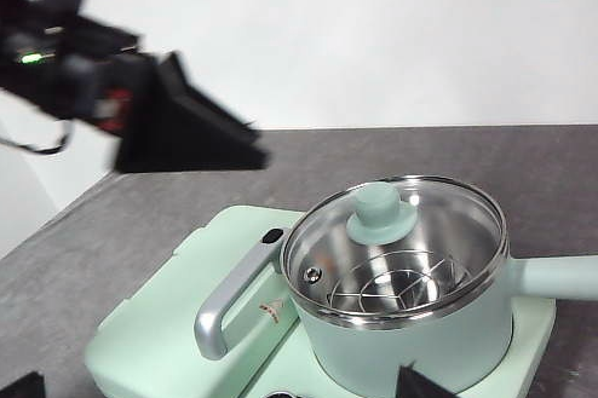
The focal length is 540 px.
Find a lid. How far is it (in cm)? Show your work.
Location: (397, 252)
Edge pixels: (288, 281), (504, 221)
Size in the image = sqrt((504 - 288)^2 + (281 - 221)^2) = 224 px
Physical size ≈ 14.9 cm
Distance from the camera = focal length * physical size / size in the image = 540 * 14.9 / 224 = 35.9 cm
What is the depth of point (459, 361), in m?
0.36
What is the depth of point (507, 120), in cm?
71.5
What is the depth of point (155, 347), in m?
0.48
